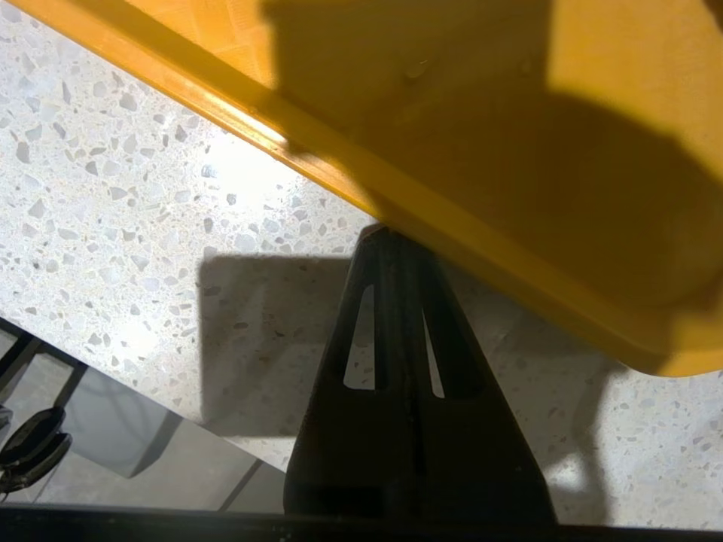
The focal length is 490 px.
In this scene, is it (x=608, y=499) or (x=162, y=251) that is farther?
(x=608, y=499)

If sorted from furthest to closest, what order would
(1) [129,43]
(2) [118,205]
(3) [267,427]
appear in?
(3) [267,427]
(2) [118,205]
(1) [129,43]

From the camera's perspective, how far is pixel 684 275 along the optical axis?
0.133 meters

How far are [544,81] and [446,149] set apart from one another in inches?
1.07

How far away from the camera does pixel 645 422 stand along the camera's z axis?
15.4 cm

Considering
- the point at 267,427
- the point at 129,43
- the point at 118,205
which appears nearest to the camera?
the point at 129,43

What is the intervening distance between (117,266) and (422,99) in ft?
0.286

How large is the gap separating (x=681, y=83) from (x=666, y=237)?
0.038 metres

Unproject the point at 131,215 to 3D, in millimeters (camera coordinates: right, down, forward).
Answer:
(-58, -14, 120)

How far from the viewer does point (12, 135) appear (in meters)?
0.111

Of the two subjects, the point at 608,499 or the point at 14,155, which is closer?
the point at 14,155

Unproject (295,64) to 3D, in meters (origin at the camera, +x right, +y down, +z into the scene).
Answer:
(-0.015, -0.048, 0.112)

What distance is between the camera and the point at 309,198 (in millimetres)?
123

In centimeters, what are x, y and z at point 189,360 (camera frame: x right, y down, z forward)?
(-4.8, 2.5, 13.4)

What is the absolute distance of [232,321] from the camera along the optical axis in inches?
5.19

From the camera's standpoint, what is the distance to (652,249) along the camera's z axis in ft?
0.427

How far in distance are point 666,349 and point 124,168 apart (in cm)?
14.4

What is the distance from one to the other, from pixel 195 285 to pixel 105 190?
1.26 inches

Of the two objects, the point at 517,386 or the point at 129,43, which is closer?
the point at 129,43

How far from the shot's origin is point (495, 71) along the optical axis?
4.53 inches

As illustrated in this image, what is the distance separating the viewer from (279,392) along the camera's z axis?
140 mm

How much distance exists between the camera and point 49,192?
0.116 metres

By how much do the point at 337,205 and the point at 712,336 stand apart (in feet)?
0.338
